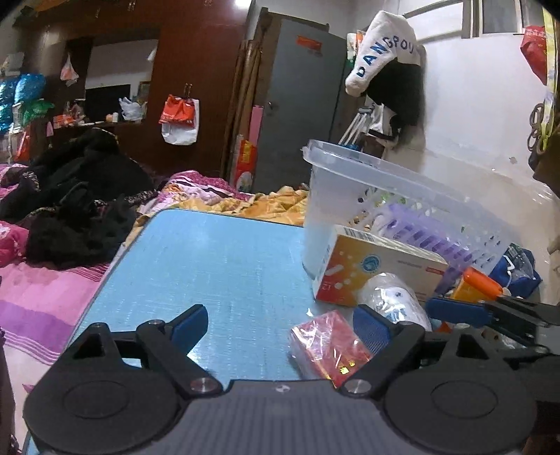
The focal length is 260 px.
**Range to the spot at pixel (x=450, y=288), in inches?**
10.7 in or so.

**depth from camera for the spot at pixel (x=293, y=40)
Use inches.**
About 76.3 in.

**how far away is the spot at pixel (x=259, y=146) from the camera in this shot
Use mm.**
Roughly 2435 mm.

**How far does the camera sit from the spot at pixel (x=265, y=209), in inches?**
It's 44.6 in away.

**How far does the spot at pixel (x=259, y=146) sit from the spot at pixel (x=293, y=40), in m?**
1.172 m

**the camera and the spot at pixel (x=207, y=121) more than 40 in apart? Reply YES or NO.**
YES

